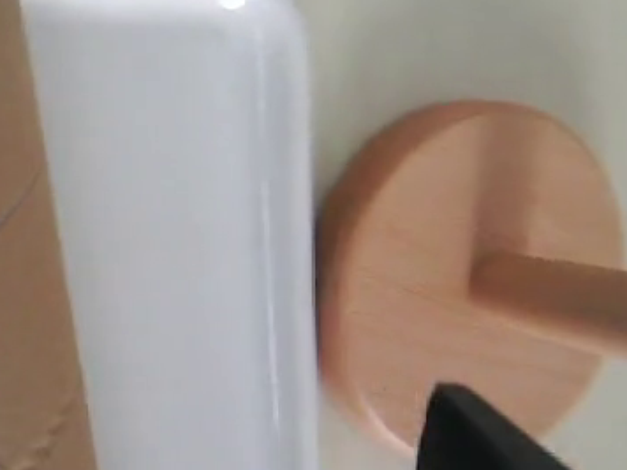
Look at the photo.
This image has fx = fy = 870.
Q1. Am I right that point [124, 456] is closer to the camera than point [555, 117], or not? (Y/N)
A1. Y

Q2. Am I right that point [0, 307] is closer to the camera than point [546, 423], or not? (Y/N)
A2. Y

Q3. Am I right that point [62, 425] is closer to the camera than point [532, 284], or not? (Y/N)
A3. Y

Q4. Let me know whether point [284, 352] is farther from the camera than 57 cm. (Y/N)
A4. N

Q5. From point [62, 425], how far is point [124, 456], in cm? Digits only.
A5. 6.8

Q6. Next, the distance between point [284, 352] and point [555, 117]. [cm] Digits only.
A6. 14.5

